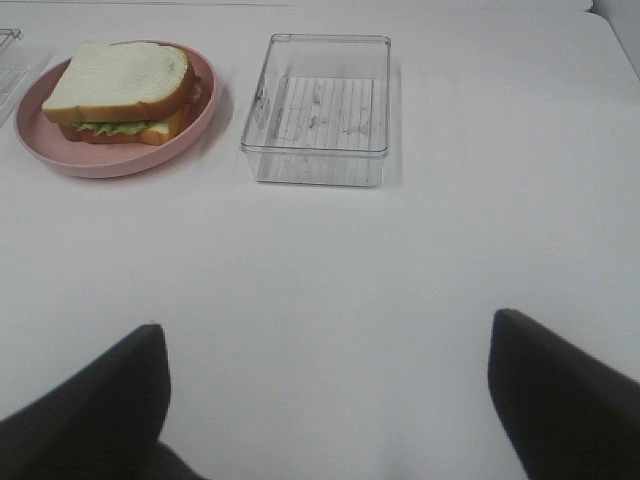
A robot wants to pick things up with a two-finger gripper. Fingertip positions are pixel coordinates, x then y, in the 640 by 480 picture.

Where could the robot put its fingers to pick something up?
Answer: [[244, 90], [287, 106]]

